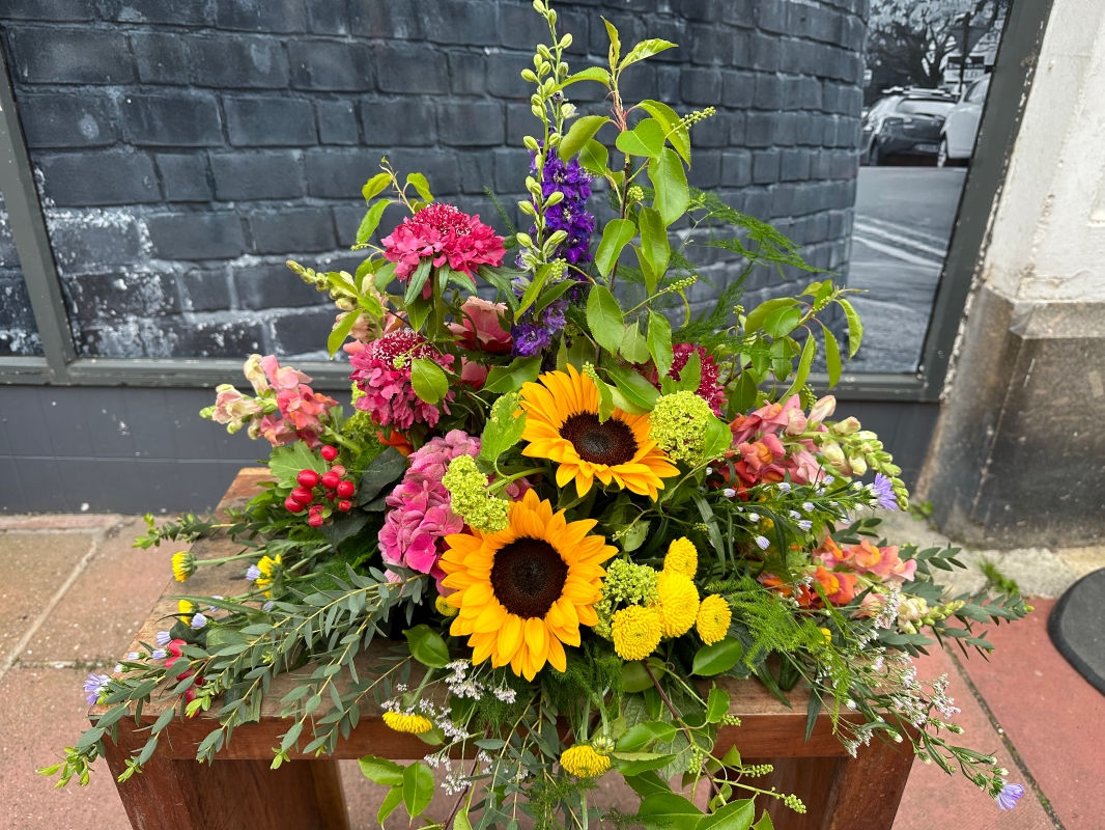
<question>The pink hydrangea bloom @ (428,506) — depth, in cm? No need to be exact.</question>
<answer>60cm from the camera.</answer>
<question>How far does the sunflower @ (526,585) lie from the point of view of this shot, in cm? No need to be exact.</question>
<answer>Looks like 58cm.</answer>
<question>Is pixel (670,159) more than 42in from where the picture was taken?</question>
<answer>No.</answer>
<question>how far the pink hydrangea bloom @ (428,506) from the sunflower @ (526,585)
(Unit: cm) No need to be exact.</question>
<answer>I'd say 8cm.</answer>
